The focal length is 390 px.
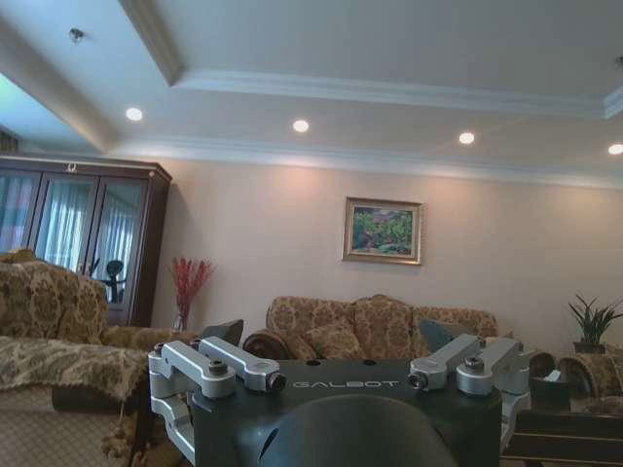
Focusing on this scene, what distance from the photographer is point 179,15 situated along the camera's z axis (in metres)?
2.297

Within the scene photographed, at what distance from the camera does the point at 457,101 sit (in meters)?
2.877

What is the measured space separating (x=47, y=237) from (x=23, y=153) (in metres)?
0.763

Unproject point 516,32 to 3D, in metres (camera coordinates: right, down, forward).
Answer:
(1.213, -1.235, 2.253)

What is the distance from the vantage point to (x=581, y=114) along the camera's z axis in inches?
113.88

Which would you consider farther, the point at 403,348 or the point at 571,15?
the point at 403,348

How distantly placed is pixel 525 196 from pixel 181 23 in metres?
3.385

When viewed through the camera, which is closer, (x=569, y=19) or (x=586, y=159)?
(x=569, y=19)

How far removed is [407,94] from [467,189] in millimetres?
1367

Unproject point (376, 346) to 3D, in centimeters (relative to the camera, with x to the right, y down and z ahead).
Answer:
(53.0, 88.8, 318.3)

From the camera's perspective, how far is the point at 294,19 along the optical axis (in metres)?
2.272

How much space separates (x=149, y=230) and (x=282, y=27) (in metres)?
1.984

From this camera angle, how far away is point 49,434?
4.233ft

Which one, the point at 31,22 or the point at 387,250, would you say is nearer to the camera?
the point at 31,22

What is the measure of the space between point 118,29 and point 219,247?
75.22 inches

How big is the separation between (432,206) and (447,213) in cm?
15.6

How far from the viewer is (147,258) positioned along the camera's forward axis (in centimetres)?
330.5

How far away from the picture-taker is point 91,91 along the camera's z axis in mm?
3015

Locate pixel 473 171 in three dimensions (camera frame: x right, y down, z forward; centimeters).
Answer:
(161.5, -68.4, 382.6)

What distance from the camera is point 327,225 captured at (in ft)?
12.094

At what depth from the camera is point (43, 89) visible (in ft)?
9.233
